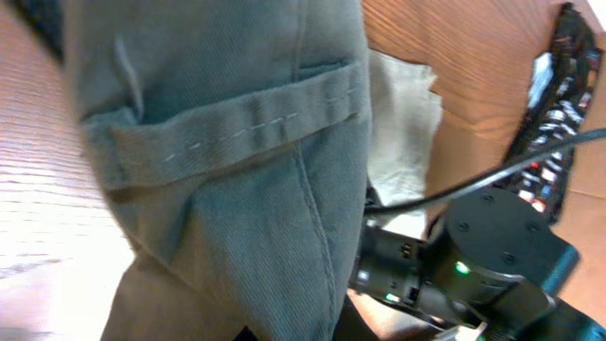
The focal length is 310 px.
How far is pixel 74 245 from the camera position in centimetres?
22.9

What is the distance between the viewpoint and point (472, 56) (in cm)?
46.1

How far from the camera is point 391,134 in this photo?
1.314 feet

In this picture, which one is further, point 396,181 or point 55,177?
point 396,181

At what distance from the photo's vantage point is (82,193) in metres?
0.224

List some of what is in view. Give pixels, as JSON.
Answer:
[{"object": "shorts", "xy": [237, 142]}]

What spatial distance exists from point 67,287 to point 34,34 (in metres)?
0.180

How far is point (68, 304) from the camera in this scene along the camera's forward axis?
0.237 metres

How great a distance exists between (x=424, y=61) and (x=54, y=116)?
396 millimetres

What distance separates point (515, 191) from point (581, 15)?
0.382 metres

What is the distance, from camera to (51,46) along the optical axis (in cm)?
19.4

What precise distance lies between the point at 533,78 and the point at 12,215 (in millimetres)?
777

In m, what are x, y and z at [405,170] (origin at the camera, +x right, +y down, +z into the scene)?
(0.143, 0.000, 0.437)

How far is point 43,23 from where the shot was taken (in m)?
0.189

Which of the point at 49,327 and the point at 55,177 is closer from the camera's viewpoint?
the point at 55,177

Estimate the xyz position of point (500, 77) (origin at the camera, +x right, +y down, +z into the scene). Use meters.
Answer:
(0.336, -0.162, 0.526)

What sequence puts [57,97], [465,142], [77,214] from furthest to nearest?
[465,142]
[77,214]
[57,97]

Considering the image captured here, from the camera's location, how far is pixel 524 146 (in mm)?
604
